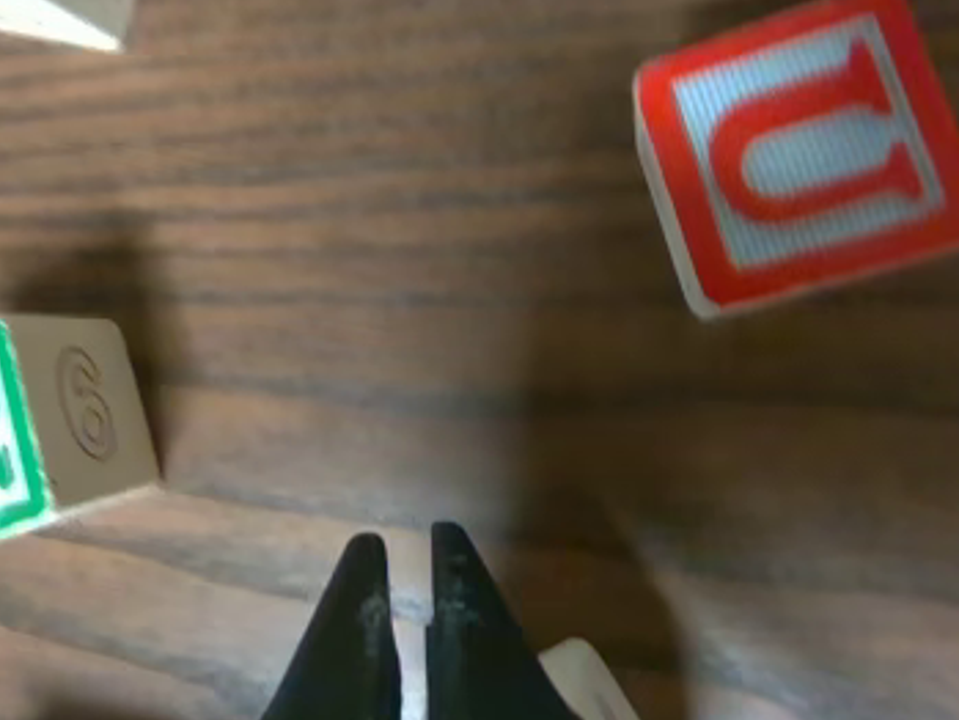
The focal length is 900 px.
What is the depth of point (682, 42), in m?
0.13
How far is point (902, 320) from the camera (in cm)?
12.1
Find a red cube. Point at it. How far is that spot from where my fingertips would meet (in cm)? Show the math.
Where the fingertips would meet: at (379, 608), depth ≈ 9.5 cm
Red cube: at (814, 188), depth ≈ 9.8 cm
Forward = object depth - fingertip depth = 9.8 - 9.5 = 0.3 cm
Right of the fingertips ≈ 4.8 cm
Down from the fingertips ≈ -4.5 cm
Distance = sqrt(forward^2 + right^2 + down^2) = sqrt(0.3^2 + 4.8^2 + (-4.5)^2) = 6.6 cm
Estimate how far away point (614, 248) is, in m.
0.13
